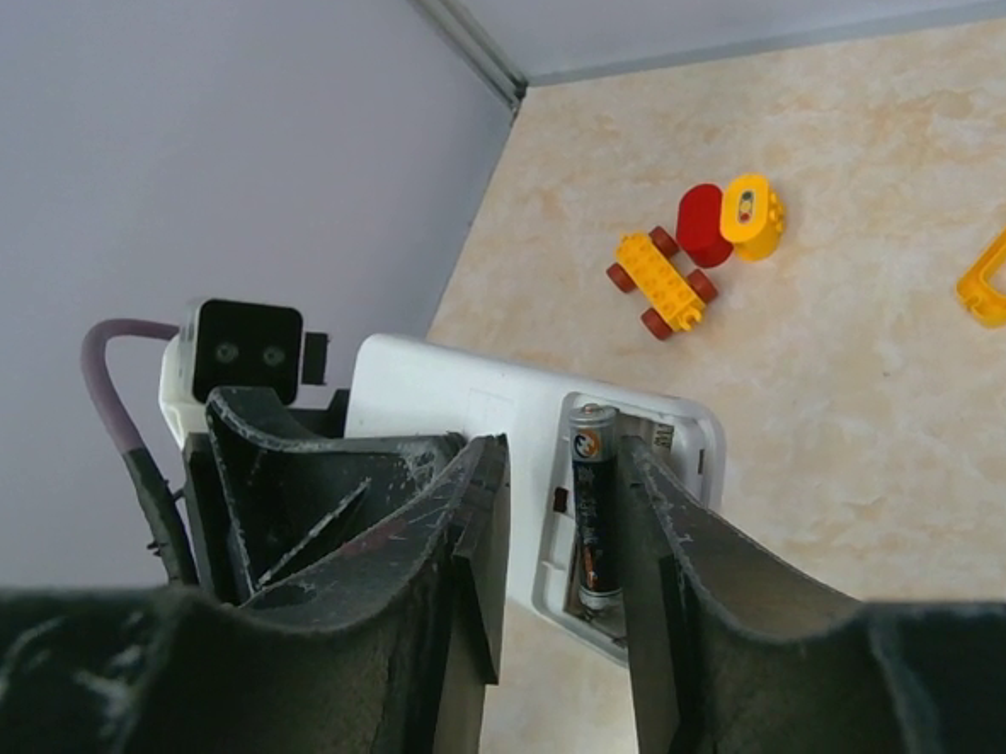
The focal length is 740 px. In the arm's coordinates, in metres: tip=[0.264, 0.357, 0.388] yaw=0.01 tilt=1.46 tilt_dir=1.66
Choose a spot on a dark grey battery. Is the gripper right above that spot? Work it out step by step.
Dark grey battery: pixel (596, 417)
Going straight down, the gripper lands at: (911, 684)
Offset right in the picture ≈ 0.009 m (measured parallel to the ground, though from here the point appears left of the landing spot)
Offset up in the picture ≈ 0.005 m
Picture right, in the arm's axes = (cos(yaw), sin(yaw)) = (cos(0.01), sin(0.01)) = (1.000, 0.010)
Picture up, in the arm's axes = (-sin(yaw), cos(yaw)) = (-0.010, 1.000)
Move = offset right * picture right + offset up * picture up = 0.009 * (1.000, 0.010) + 0.005 * (-0.010, 1.000) = (0.009, 0.005) m
Target = tip + move = (0.264, 0.357) + (0.009, 0.005) = (0.273, 0.362) m
Length of the move = sqrt(0.009^2 + 0.005^2) = 0.010 m
Lined up (within 0.02 m)? 0.010 < 0.02, so yes
